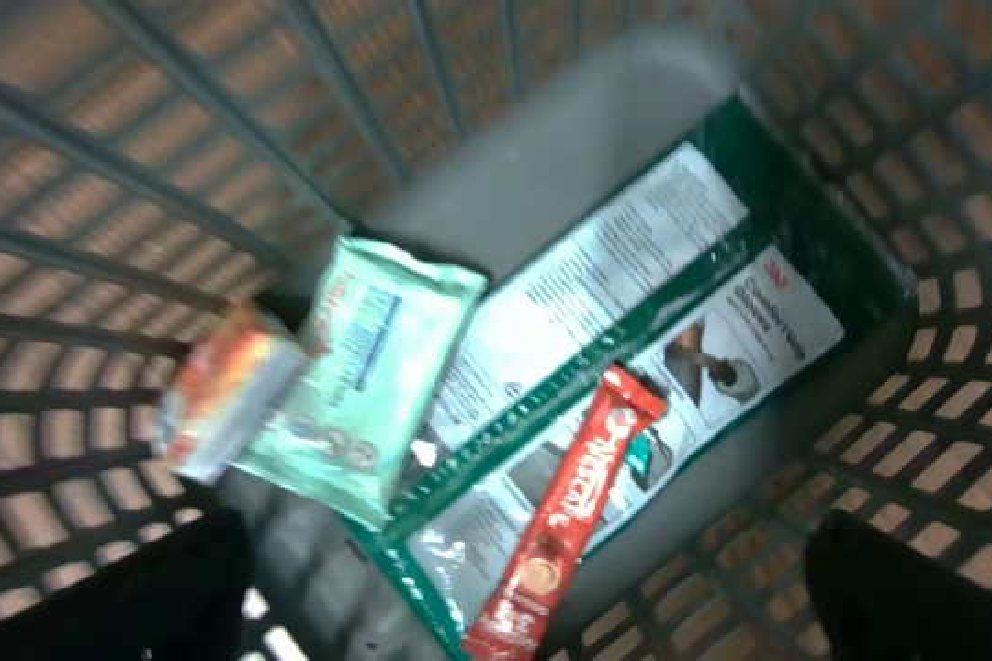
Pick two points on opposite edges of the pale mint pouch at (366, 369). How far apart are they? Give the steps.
Actual span ≈ 12.5 cm
Edges: (309, 496), (417, 260)
Span in pixels = √((417 - 309)² + (496 - 260)²) = 260 px
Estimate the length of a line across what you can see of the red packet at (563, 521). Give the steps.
Actual span ≈ 2.8 cm
Edges: (538, 508), (590, 535)
Span in pixels = √((590 - 538)² + (535 - 508)²) = 59 px
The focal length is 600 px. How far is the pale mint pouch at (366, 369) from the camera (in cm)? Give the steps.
Depth = focal length · actual span / span in pixels = 600 · 12.5 / 260 = 28.8 cm
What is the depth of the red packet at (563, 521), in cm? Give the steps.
Depth = focal length · actual span / span in pixels = 600 · 2.8 / 59 = 28.5 cm
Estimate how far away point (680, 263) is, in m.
0.30
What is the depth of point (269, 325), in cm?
27.1
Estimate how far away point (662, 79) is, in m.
0.32
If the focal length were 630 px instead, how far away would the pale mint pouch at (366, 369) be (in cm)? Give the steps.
Depth = focal length · actual span / span in pixels = 630 · 12.5 / 260 = 30.3 cm
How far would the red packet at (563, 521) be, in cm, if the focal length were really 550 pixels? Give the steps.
Depth = focal length · actual span / span in pixels = 550 · 2.8 / 59 = 26.1 cm
